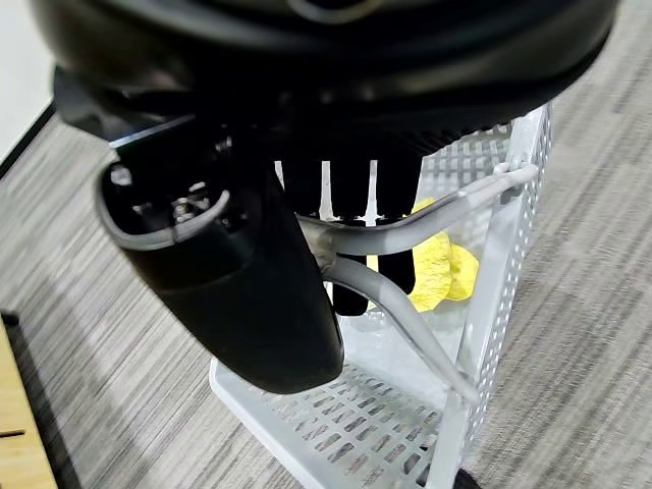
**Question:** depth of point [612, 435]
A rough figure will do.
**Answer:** 45 centimeters.

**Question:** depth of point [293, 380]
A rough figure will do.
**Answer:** 8 centimeters.

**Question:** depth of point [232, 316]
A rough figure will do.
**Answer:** 7 centimeters.

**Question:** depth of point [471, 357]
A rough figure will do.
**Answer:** 20 centimeters.

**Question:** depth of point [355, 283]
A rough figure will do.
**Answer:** 10 centimeters.

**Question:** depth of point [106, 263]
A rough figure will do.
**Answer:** 108 centimeters.

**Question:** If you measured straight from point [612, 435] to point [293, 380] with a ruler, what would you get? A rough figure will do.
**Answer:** 61 centimeters.

